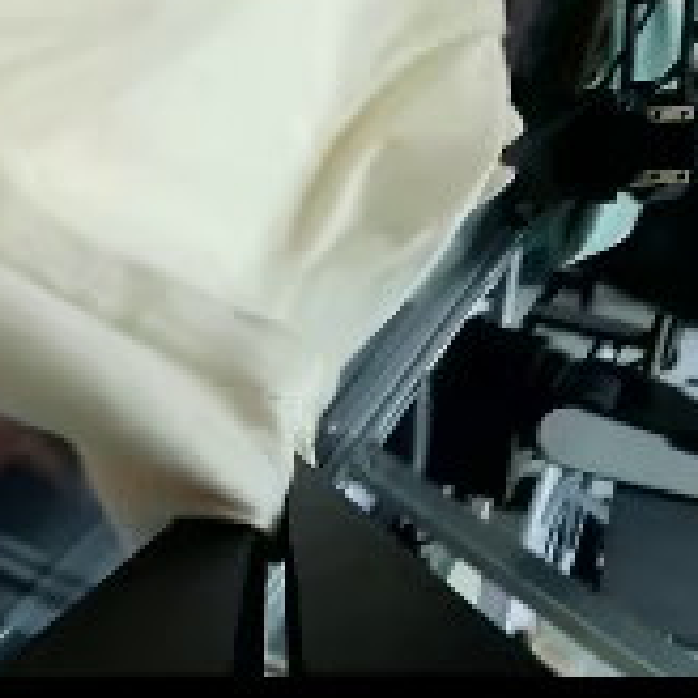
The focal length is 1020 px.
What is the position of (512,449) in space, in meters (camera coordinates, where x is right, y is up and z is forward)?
(0.130, -0.080, 0.827)

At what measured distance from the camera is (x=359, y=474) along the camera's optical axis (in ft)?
2.279

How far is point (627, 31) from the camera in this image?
0.822 metres

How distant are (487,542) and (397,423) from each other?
14.9 centimetres

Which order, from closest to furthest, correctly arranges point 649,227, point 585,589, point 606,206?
point 585,589
point 606,206
point 649,227

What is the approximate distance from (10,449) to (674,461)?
20.96 inches

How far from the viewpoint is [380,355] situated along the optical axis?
2.442ft

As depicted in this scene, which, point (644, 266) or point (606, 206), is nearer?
point (606, 206)

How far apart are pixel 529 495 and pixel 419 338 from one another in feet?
3.542

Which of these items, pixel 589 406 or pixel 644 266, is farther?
pixel 644 266

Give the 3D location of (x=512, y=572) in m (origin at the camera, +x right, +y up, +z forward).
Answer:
(0.099, -0.135, 0.629)

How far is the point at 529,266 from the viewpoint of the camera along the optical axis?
1066 millimetres

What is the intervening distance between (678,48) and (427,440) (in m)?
0.414

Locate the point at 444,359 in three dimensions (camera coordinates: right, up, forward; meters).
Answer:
(0.076, -0.008, 0.828)

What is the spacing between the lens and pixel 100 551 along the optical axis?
0.471 m

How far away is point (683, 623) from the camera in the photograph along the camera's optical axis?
7.118 ft

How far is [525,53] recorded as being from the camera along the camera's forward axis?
0.821 meters

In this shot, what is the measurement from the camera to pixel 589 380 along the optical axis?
808mm

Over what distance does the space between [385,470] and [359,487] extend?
0.021 m

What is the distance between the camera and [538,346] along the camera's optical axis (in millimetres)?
826

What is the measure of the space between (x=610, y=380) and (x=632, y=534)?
1135 millimetres

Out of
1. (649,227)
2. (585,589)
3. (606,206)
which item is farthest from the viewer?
(649,227)
